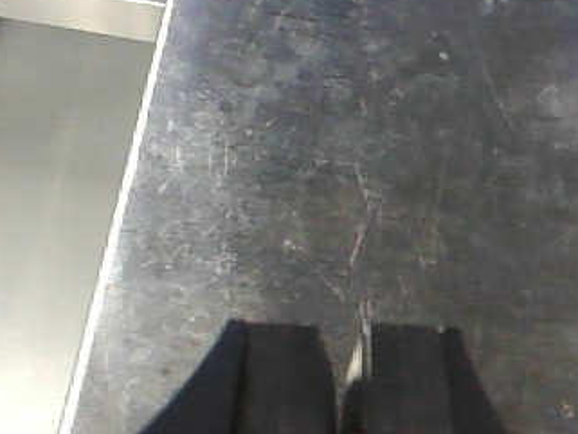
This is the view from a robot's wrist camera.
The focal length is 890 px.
The camera depth at the dark tabletop at x=573, y=123 is 26.9 centimeters.
The camera depth at the surface at x=359, y=272 is 24.5 centimeters.
Between the surface at x=74, y=402 and the surface at x=377, y=108, the lens is nearest to the surface at x=74, y=402.
The image puts the surface at x=355, y=325 at a depth of 24.0 centimeters.
Between the surface at x=452, y=17 and the surface at x=197, y=253, the lens is nearest to the surface at x=197, y=253.
The dark tabletop at x=573, y=123 and the surface at x=74, y=402 sit about 16.3 centimeters from each other.
